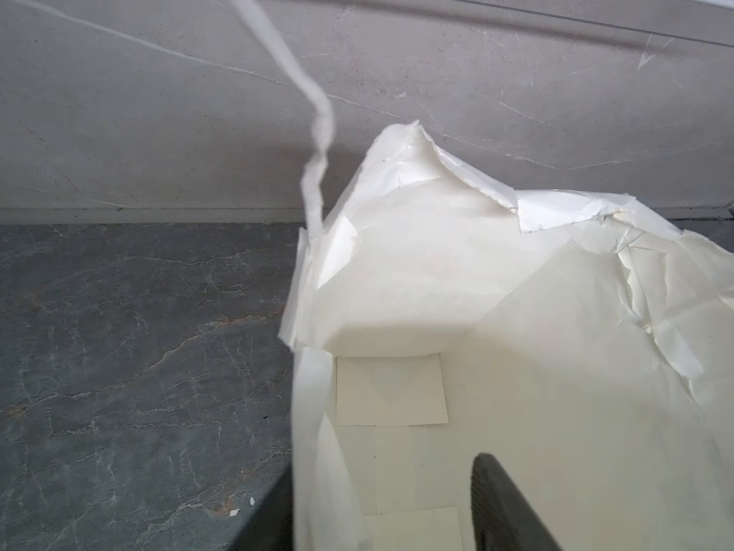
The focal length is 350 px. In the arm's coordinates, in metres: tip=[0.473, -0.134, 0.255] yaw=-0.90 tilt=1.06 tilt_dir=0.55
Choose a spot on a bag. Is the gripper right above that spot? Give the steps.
Bag: at (660, 357)
Going straight down, the gripper lands at: (329, 513)
Error right in the image ≈ 0.131 m
Error up in the image ≈ 0.049 m
Image right, in the arm's axes = (cos(yaw), sin(yaw)) = (cos(-0.90), sin(-0.90)) = (0.622, -0.783)
Image up, in the arm's axes = (-sin(yaw), cos(yaw)) = (0.783, 0.622)
Move = error right × image right + error up × image up = 0.131 × (0.622, -0.783) + 0.049 × (0.783, 0.622) = (0.120, -0.072) m
Target = tip + move = (0.473, -0.134) + (0.120, -0.072) = (0.593, -0.206) m
Length of the move = √(0.120² + (-0.072)²) = 0.140 m
Lined up (within 0.02 m)? 0.140 ≥ 0.02, so no
